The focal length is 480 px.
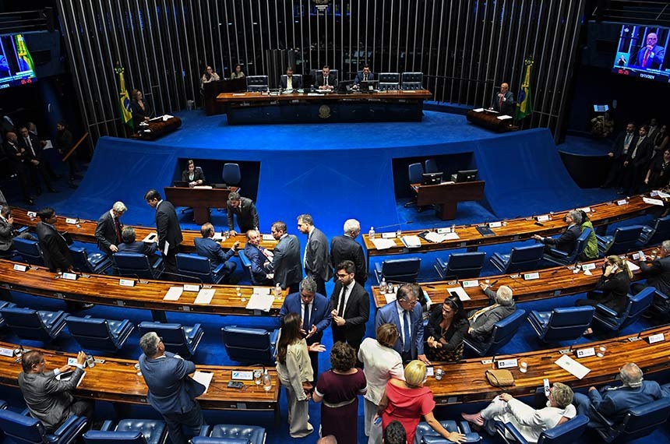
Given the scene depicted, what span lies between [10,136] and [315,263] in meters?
8.83

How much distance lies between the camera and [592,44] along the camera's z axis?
11.9 meters

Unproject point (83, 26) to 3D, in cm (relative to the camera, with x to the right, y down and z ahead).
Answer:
(-654, -508, 1238)

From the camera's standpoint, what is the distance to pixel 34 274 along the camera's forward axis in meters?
6.89

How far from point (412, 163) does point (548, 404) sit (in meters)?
7.46

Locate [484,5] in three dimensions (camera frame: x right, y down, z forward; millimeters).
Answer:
(4661, -6778, 14859)

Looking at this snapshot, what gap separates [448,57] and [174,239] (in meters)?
12.3

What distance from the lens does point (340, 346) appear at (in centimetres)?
388

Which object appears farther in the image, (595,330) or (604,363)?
(595,330)

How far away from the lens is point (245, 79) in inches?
603

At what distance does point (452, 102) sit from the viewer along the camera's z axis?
16.2 m

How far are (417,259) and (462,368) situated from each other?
2057 millimetres

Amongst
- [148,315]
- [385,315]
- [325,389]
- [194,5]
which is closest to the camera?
[325,389]

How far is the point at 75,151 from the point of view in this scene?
42.8 feet

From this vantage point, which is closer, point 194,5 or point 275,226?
point 275,226

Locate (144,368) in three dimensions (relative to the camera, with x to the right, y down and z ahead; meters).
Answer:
(-1.68, 1.29, 4.18)

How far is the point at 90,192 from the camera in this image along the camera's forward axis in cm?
1119

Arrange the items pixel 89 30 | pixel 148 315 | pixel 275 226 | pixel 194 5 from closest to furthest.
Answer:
1. pixel 275 226
2. pixel 148 315
3. pixel 89 30
4. pixel 194 5

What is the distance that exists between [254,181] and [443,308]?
705 centimetres

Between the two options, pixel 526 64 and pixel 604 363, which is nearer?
pixel 604 363

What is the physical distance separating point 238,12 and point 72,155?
743 centimetres

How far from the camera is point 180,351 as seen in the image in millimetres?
5691

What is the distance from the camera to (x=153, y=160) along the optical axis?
11000 mm
